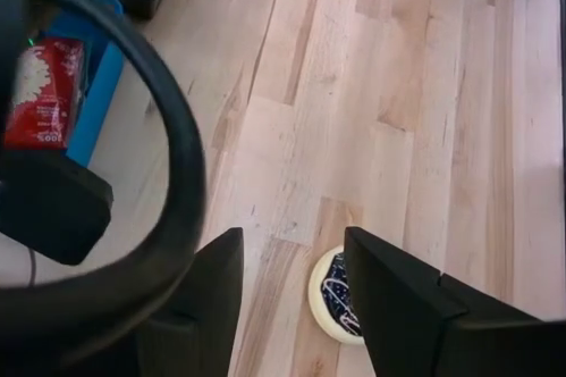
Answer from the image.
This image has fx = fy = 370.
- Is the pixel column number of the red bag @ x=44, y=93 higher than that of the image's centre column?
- no
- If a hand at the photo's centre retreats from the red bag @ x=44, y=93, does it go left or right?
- right
